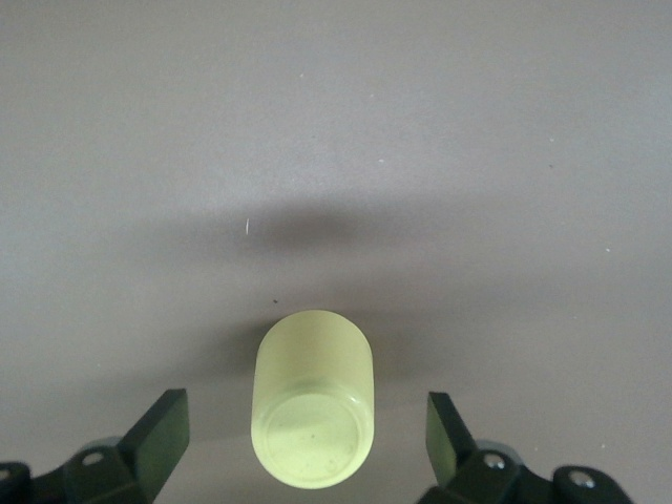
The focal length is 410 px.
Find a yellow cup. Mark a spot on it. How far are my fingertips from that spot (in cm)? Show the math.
Where the fingertips would meet: at (311, 401), depth: about 16.4 cm
Yellow cup: at (313, 373), depth: about 18.8 cm
Ahead = object depth - fingertip depth = 18.8 - 16.4 = 2.4 cm
Right of the fingertips: about -0.1 cm
Down from the fingertips: about -0.4 cm
Distance = sqrt(ahead^2 + right^2 + down^2) = sqrt(2.4^2 + (-0.1)^2 + (-0.4)^2) = 2.4 cm
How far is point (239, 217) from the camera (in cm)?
25.3
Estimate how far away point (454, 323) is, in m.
0.269
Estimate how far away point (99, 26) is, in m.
0.236
